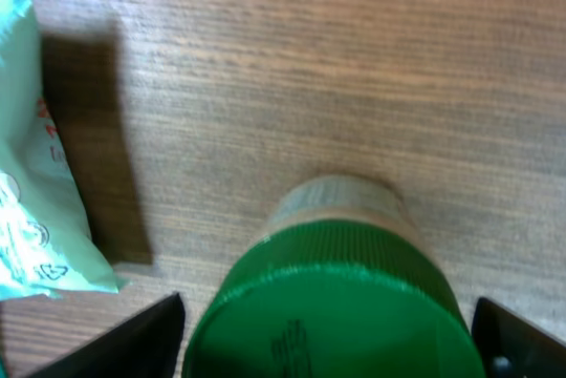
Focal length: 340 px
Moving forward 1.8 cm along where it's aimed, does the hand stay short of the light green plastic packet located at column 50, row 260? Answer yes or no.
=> yes
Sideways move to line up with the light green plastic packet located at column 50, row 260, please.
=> 0.106 m to the left
